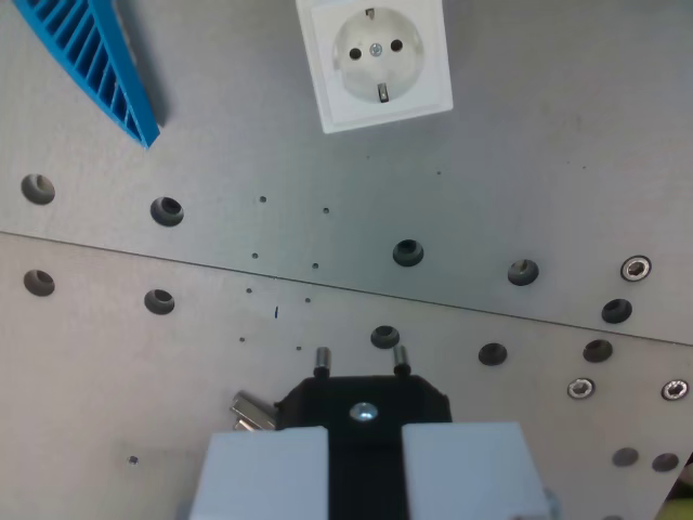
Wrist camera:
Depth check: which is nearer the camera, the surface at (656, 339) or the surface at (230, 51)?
The surface at (230, 51)
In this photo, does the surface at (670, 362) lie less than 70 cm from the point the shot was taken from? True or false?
True
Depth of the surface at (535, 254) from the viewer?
About 38.8 cm
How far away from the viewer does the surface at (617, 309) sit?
About 40.6 cm
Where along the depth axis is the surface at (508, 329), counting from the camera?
About 41.3 cm
